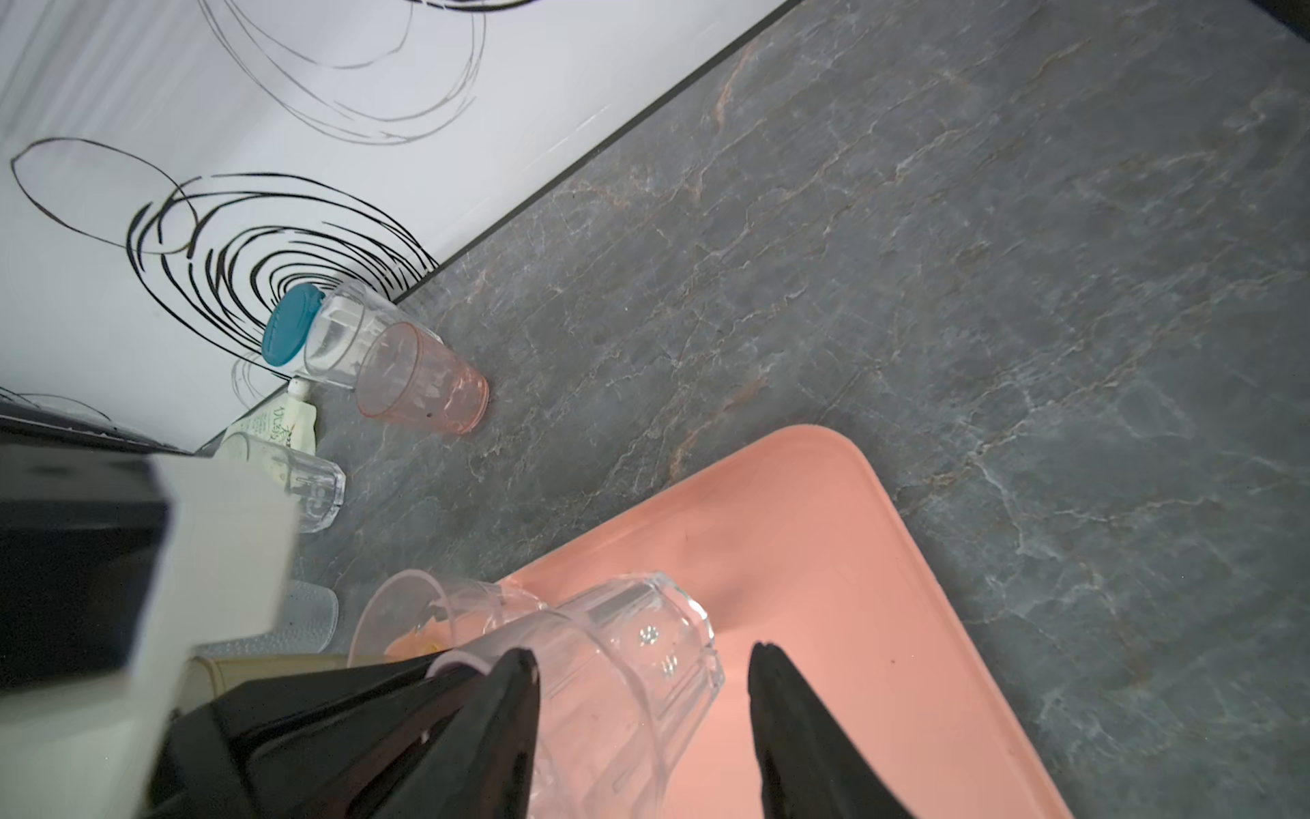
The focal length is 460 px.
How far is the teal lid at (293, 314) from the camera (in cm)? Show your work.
Actual size ≈ 8.3 cm
Opposite edges: (272, 364), (307, 283)
Apparent size = √((307 - 272)² + (364 - 283)²) = 88 px
Depth = focal length × actual size / apparent size = 460 × 8.3 / 88 = 43.4 cm
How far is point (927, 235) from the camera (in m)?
0.26
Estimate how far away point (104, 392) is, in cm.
61.8
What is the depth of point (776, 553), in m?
0.24
